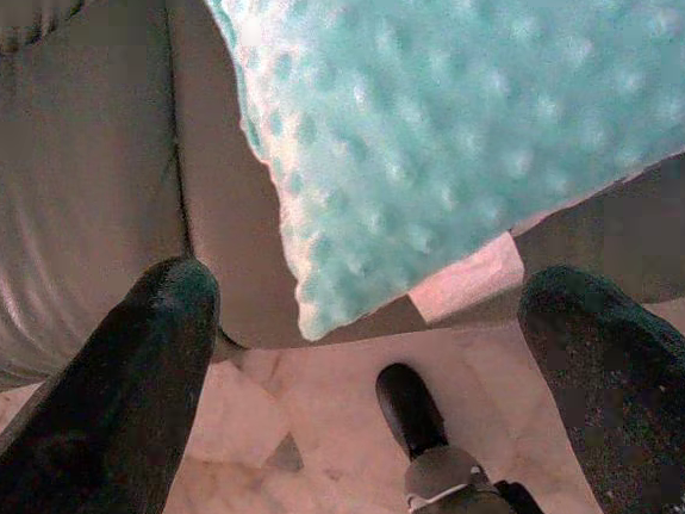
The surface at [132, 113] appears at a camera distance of 12 inches.
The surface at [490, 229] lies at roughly 5 inches from the camera.
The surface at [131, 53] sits 12 inches from the camera.
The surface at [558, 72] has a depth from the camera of 4 inches.
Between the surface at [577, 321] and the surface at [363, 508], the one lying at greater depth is the surface at [363, 508].
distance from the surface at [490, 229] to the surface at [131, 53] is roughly 11 inches
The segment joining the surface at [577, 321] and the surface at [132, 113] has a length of 11 inches.
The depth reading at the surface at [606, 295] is 3 inches.
